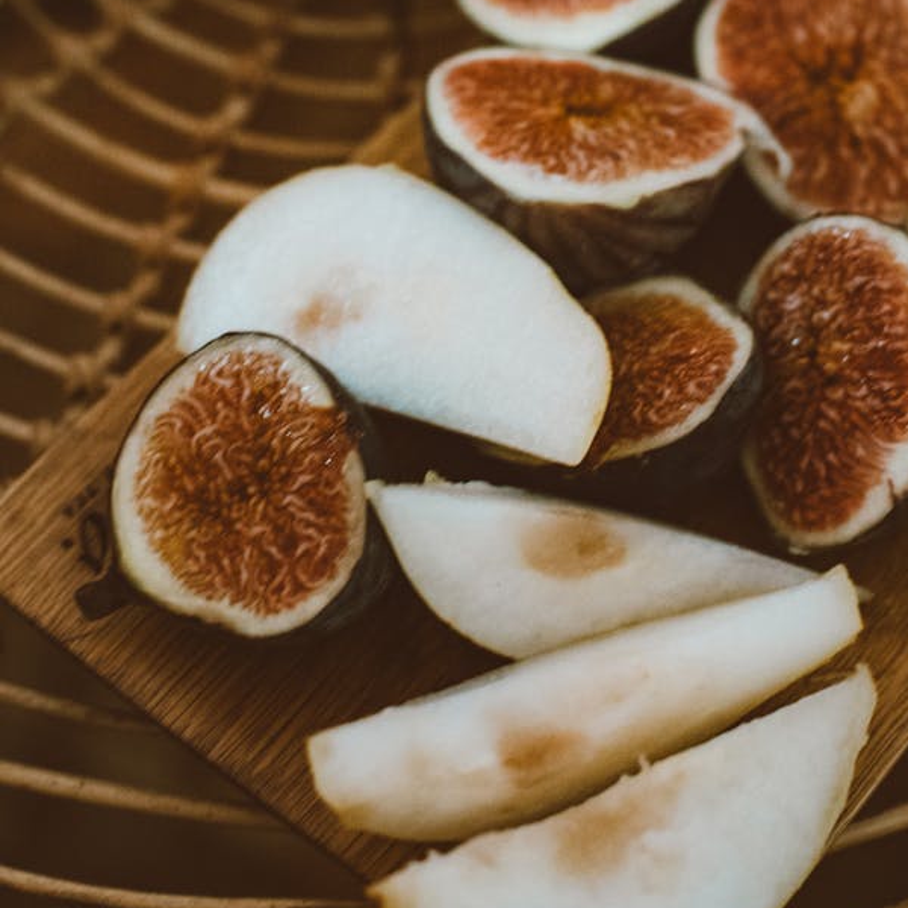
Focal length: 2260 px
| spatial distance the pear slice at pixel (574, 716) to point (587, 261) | 7.7 cm. |
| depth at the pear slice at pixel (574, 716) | 33.1 cm. |
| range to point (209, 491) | 35.3 cm. |
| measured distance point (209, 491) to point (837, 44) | 13.9 cm. |
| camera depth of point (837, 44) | 40.8 cm. |
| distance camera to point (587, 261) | 37.3 cm. |
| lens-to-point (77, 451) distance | 37.5 cm. |
